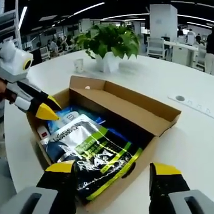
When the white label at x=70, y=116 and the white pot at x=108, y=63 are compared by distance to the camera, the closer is the white label.
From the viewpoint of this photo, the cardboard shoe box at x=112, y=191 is 0.139 m away.
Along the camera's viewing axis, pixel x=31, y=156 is 0.257 m out.
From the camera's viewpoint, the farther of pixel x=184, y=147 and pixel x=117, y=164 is pixel x=184, y=147.
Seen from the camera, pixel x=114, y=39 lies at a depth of 0.561 m.
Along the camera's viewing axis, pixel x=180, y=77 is 0.605 m out.
